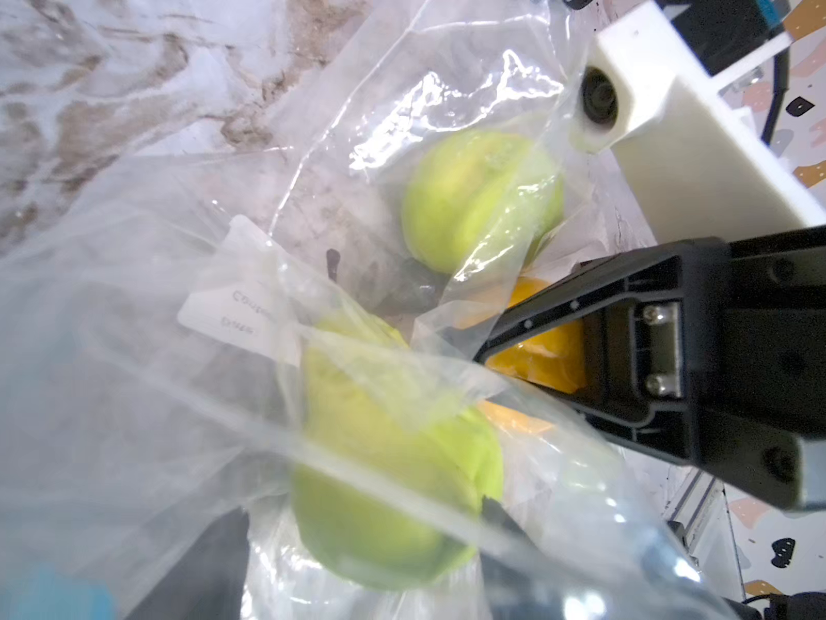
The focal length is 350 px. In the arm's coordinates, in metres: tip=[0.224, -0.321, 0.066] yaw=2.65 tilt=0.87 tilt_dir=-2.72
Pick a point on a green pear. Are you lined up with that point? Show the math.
Green pear: at (474, 207)
Spot straight below the gripper: (284, 480)
Offset right in the image ≈ 0.056 m
Offset up in the image ≈ 0.101 m
Image right, in the arm's axes = (cos(yaw), sin(yaw)) = (cos(2.65), sin(2.65)) = (-0.882, 0.472)
Image up, in the arm's axes = (-sin(yaw), cos(yaw)) = (-0.472, -0.882)
Move = offset right * image right + offset up * image up = 0.056 * (-0.882, 0.472) + 0.101 * (-0.472, -0.882) = (-0.097, -0.063) m
New position = tip + move = (0.224, -0.321) + (-0.097, -0.063) = (0.127, -0.384) m
Length of the move = sqrt((-0.097)^2 + (-0.063)^2) = 0.116 m
Lined up (within 0.02 m)? 0.116 >= 0.02, so no
